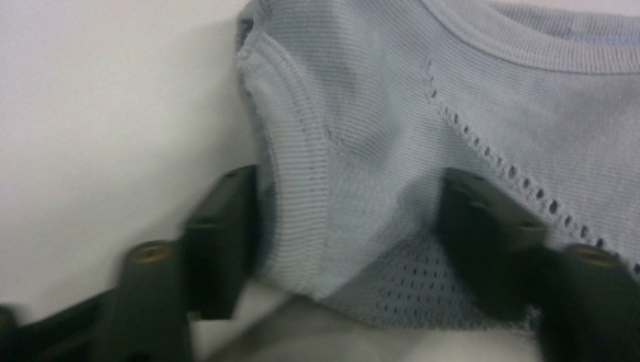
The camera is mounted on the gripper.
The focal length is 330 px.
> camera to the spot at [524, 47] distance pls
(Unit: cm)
Roughly 18.3 cm.
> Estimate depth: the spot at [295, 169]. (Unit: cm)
Roughly 9.4 cm.
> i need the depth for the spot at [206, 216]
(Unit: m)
Roughly 0.075 m.
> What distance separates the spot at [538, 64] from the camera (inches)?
Roughly 7.2 in.
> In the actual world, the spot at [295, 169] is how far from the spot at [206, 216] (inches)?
Roughly 1.1 in.
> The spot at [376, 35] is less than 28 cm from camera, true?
Yes.
